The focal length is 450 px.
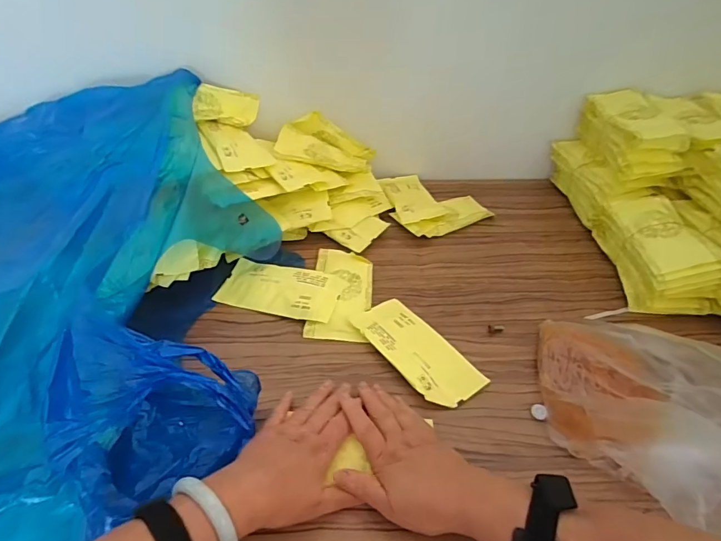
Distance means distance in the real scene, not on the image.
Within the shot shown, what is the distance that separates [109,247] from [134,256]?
0.029 metres

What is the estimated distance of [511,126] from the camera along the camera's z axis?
1.209 meters

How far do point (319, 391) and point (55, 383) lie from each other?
10.01 inches

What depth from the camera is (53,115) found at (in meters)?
0.679

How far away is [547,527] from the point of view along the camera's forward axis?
1.082 feet

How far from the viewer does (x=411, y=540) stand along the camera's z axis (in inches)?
15.69

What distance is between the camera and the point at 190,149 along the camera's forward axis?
25.10 inches

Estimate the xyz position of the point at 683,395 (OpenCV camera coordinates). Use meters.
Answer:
(0.338, 0.131, 0.468)

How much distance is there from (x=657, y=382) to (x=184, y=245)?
1.948ft

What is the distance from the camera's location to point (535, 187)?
34.25 inches

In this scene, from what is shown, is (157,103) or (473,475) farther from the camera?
(157,103)

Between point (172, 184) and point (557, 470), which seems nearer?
point (557, 470)

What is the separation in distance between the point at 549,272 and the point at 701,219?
22.5 cm

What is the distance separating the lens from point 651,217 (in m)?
0.632

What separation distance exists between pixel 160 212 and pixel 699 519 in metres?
0.642

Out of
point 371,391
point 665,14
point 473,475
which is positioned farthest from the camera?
point 665,14

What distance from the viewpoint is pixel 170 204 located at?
602 mm

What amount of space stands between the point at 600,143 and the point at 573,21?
1.526ft

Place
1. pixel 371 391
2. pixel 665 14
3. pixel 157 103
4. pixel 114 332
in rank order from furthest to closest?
pixel 665 14, pixel 157 103, pixel 371 391, pixel 114 332

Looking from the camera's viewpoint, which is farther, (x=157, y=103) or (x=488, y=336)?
(x=157, y=103)

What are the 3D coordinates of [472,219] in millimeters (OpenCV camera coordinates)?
(191, -87, 760)

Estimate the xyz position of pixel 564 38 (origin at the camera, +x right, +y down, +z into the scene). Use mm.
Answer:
(482, -548, 1057)

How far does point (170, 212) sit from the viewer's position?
1.955ft
